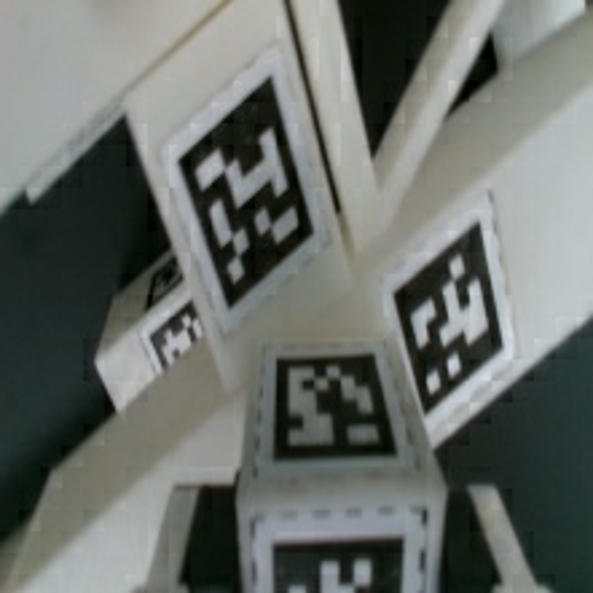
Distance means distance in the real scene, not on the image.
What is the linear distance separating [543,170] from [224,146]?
7.0cm

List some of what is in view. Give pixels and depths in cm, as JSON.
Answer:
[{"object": "post", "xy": [350, 116], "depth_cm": 8.9}]

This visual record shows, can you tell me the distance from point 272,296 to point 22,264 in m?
0.143

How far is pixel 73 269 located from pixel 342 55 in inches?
5.73

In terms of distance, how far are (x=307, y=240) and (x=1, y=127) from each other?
5.9 cm

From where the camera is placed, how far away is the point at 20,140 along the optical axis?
0.080m

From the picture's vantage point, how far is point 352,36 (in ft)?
0.572

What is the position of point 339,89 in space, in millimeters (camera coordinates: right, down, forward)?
(9, -24, 88)

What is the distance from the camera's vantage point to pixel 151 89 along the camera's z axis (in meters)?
0.081

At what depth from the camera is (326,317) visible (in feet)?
0.293

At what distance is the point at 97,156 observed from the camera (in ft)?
0.580

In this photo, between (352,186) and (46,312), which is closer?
(352,186)

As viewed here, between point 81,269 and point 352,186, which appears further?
point 81,269

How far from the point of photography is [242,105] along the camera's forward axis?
83mm

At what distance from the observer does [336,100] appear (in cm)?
8.9

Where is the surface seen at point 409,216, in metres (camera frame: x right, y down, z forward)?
(0.026, -0.010, 0.097)

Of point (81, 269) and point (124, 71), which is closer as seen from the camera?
point (124, 71)

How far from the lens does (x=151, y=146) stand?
0.083 metres
